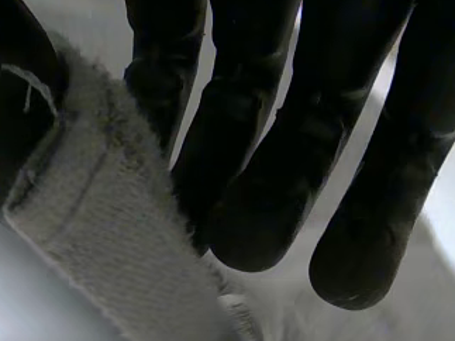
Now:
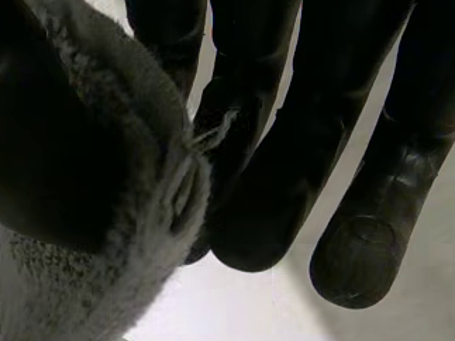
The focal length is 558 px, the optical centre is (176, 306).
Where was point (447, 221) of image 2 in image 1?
out of view
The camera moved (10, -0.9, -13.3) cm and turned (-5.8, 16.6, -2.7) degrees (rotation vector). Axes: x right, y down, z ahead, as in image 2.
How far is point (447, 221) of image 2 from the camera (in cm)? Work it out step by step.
Match in image 1: out of view, so can't triangulate
Depth by eye ≈ 66.2 cm
